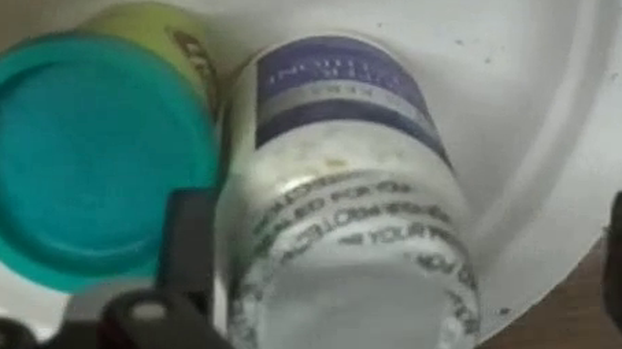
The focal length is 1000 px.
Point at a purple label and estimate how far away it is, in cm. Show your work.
Position in the image: (333, 80)
Edges: (256, 87), (424, 101)
Span in the image = √((424 - 256)² + (101 - 87)²) = 169 px
Physical span ≈ 3.3 cm
Distance = focal length · physical span / span in the image = 1000 · 3.3 / 169 = 19.5 cm
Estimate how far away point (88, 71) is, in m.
0.18
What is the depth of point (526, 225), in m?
0.22
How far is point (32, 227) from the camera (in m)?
0.19
